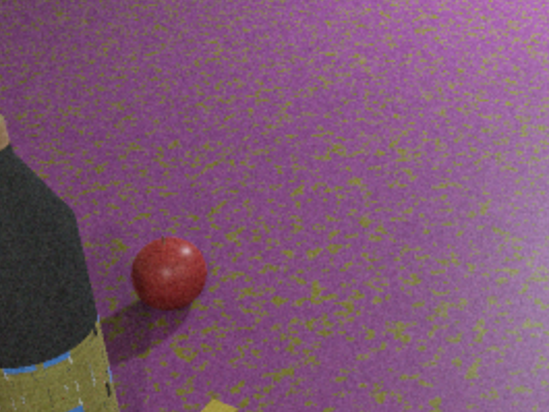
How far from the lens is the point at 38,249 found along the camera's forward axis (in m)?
0.581

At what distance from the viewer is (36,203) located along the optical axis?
586 mm

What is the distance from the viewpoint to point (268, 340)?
2.824 ft

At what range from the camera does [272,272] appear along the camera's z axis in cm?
96.1

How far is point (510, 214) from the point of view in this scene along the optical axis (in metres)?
1.016
